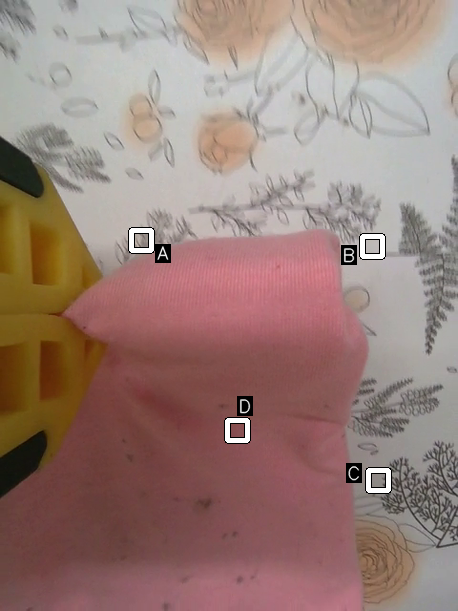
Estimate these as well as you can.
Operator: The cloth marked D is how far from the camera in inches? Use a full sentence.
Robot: The range from the camera to the cloth marked D is 5.0 inches.
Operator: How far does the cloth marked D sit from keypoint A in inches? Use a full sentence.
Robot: The vector from keypoint A to the cloth marked D has a length of 2.8 inches.
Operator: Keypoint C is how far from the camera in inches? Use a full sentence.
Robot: Keypoint C has a depth from the camera of 5.3 inches.
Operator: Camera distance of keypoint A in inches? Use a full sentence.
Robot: The camera is separated from keypoint A by 4.9 inches.
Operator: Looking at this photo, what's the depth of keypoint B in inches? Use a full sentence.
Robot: From where the picture was taken, keypoint B is about 4.7 inches away.
